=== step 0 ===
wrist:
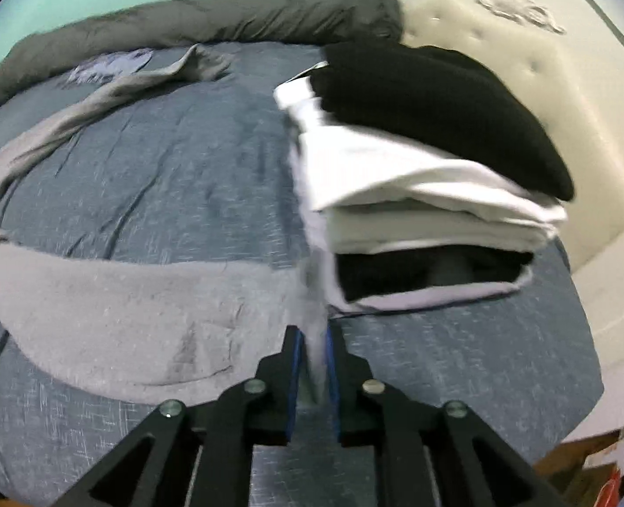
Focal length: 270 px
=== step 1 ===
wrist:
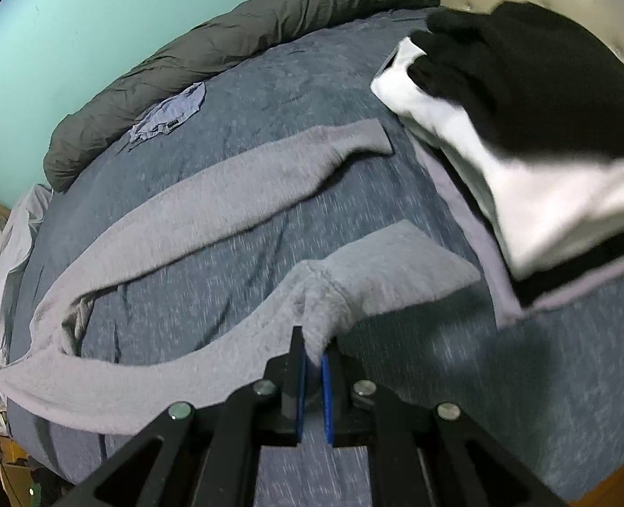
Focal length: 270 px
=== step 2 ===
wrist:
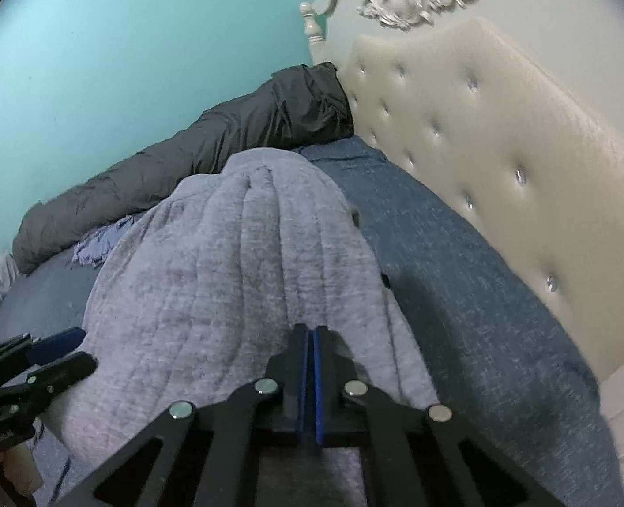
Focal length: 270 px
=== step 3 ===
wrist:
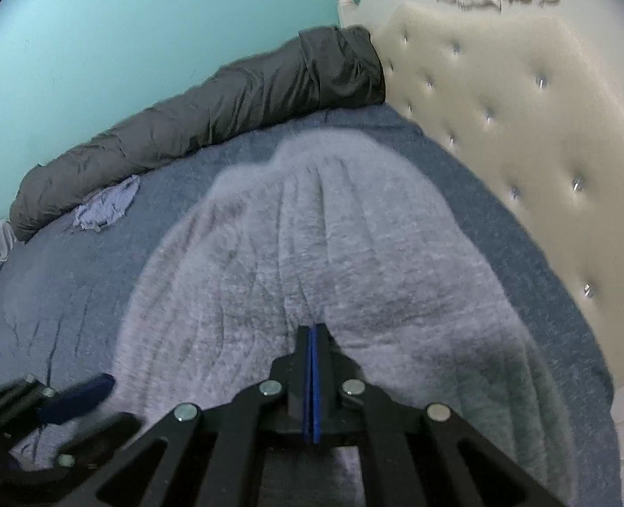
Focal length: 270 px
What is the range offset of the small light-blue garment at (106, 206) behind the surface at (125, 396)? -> approximately 588 millimetres
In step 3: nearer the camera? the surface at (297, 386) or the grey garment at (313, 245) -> the surface at (297, 386)
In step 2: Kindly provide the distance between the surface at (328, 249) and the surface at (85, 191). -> approximately 1265 millimetres
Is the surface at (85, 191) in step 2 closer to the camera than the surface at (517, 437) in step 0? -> no
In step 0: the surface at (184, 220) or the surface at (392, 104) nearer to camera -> the surface at (392, 104)
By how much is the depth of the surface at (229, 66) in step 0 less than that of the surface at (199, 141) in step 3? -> 186 millimetres
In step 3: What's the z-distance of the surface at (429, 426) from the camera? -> approximately 59 millimetres
